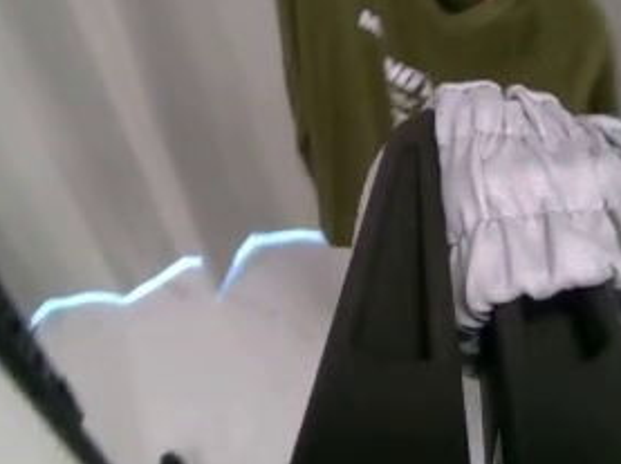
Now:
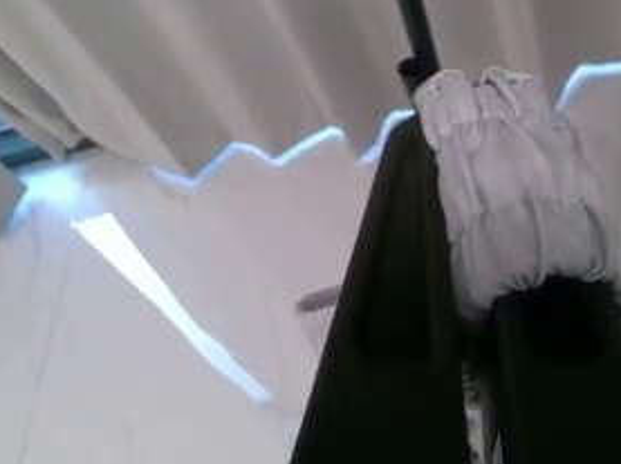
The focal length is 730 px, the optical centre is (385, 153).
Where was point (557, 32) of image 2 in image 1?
[213, 205]
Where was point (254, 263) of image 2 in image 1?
out of view
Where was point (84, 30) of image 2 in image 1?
out of view
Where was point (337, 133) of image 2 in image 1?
out of view
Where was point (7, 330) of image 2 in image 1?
out of view
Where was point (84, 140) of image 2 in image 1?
out of view
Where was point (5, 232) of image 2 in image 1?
out of view
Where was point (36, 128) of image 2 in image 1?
out of view
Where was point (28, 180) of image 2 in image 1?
out of view
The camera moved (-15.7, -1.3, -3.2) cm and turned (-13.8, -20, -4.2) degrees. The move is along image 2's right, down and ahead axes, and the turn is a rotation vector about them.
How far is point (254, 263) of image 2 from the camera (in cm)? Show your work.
Match in image 1: out of view, so can't triangulate
Depth ≈ 149.0 cm
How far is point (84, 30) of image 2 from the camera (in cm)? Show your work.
Match in image 1: out of view, so can't triangulate
Depth ≈ 134.0 cm
